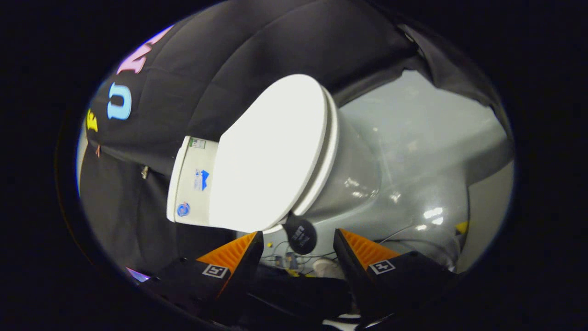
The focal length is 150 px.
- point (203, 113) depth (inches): 23
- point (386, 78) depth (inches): 16
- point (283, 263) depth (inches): 23
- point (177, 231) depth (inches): 31
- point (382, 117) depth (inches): 16
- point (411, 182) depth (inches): 12
